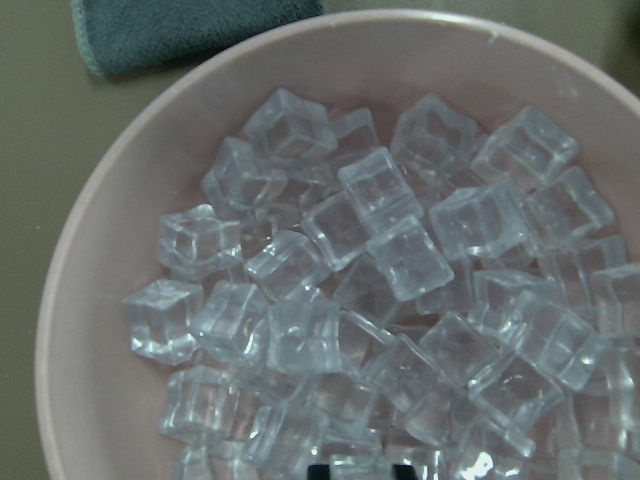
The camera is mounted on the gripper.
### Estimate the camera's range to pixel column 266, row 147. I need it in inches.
Approximately 6.5 inches.

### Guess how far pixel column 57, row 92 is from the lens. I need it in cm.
Roughly 24.2 centimeters.

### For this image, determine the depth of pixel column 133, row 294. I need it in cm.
The camera is 16.4 centimeters from pixel column 133, row 294.

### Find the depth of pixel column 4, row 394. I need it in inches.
Close to 9.1 inches.

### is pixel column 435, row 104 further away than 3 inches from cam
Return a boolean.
True

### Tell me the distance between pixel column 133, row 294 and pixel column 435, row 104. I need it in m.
Just about 0.125 meters.

